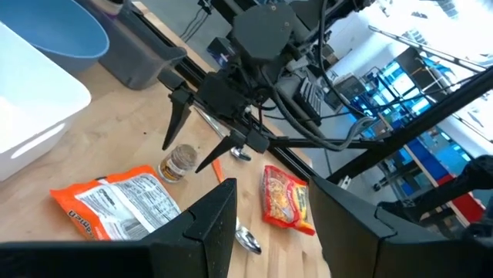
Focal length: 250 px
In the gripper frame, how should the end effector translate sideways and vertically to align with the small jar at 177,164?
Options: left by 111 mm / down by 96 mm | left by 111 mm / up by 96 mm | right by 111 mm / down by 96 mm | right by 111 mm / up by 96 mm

left by 111 mm / down by 96 mm

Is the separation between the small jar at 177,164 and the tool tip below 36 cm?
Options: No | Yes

Yes

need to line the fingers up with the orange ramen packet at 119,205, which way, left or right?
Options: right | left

left

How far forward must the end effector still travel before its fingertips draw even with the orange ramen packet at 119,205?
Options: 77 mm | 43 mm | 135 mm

135 mm

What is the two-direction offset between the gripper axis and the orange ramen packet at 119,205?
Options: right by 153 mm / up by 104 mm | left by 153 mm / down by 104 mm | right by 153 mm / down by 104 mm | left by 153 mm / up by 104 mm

left by 153 mm / down by 104 mm

